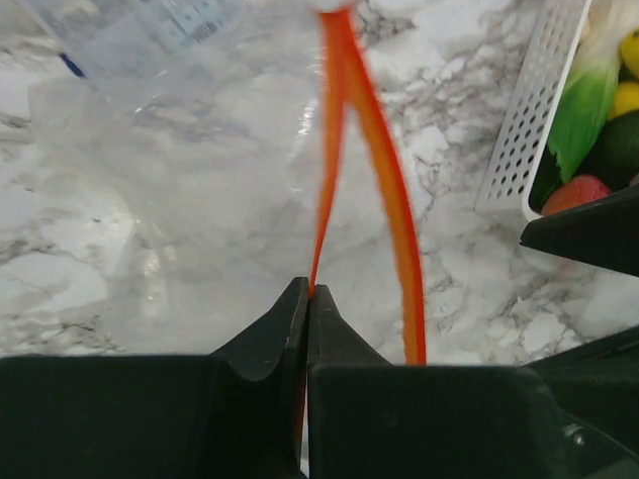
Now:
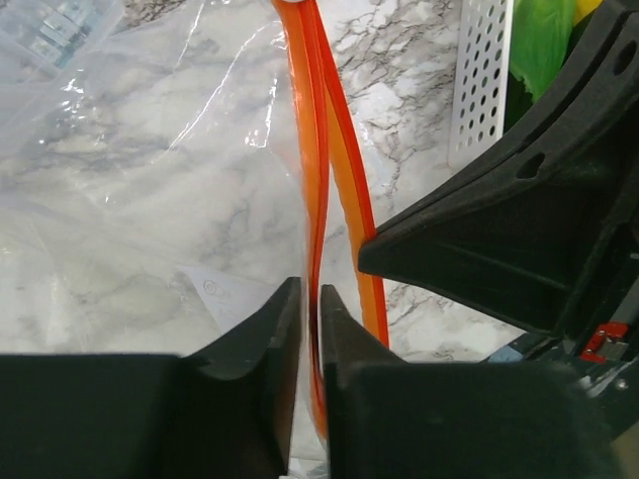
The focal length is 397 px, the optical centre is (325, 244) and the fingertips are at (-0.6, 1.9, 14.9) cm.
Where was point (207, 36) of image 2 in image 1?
[302, 52]
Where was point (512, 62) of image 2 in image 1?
[550, 137]
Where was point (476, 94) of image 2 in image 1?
[514, 156]
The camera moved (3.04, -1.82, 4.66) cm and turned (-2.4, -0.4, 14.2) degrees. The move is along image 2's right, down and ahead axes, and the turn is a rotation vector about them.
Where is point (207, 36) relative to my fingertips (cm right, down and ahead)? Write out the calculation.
Same point in image 1: (302, 52)
Lens distortion: small
Corrected for the turn = (302, 52) rotated by (2.4, 0.4, -14.2) degrees = (255, 43)
Parallax in x = 255 - 207 = 48 px
Pixels from centre = 255 - 325 = -70 px
Depth = (focal length · move right - pixels from centre · move ahead) / parallax = (397 · 3.04 - (-70) · 4.66) / 48 = (1206.88 - (-326.2)) / 48 = 1533.08 / 48 = 31.9 cm
Right of the camera ≈ -9.5 cm
Down from the camera ≈ -16.9 cm
From the fingertips = (right, down, depth) - fingertips = (-9.5, -16.9, 31.9) - (-0.6, 1.9, 14.9) = (-8.9, -18.8, 17.0) cm
Between the fingers? no
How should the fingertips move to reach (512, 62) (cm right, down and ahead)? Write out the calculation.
Same point in image 1: (550, 137)
Lens distortion: small
Corrected for the turn = (550, 137) rotated by (2.4, 0.4, -14.2) degrees = (521, 65)
Parallax in x = 521 - 512 = 9 px, too small to triangulate
Depth by eye ≈ 29.0 cm
Right of the camera ≈ 13.8 cm
Down from the camera ≈ -13.5 cm
From the fingertips = (right, down, depth) - fingertips = (13.8, -13.5, 29.0) - (-0.6, 1.9, 14.9) = (14.4, -15.4, 14.1) cm
Between the fingers? no
